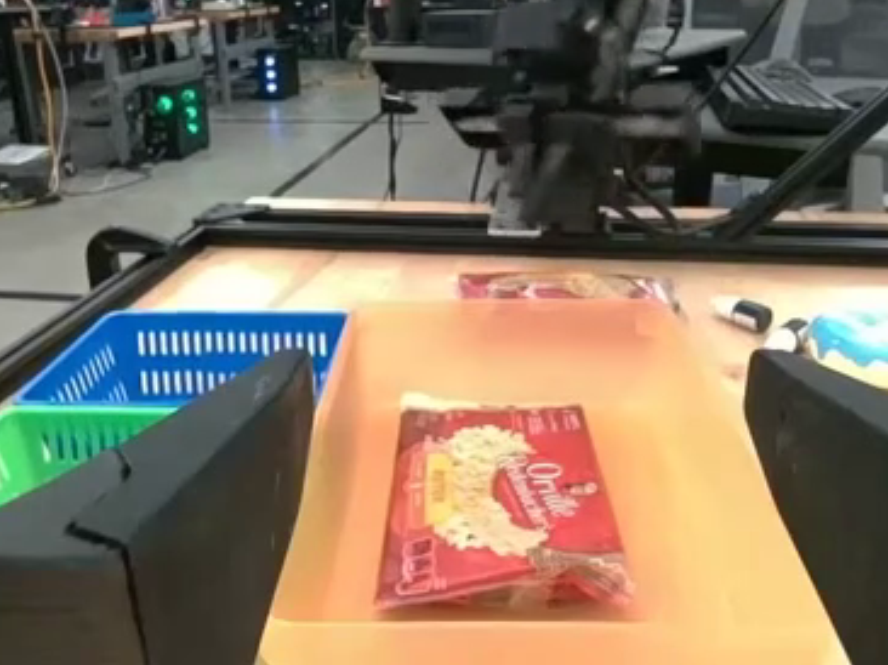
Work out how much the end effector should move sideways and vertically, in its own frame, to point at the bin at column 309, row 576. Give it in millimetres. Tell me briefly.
It's 72 millimetres left and 188 millimetres down.
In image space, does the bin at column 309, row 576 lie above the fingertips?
No.
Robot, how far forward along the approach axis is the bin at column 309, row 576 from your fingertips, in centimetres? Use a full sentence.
The forward distance from the fingertips along the approach axis to the bin at column 309, row 576 is 16.2 centimetres.
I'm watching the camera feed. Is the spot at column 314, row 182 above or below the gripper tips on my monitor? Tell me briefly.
In the 2D image, the spot at column 314, row 182 is above the gripper tips.
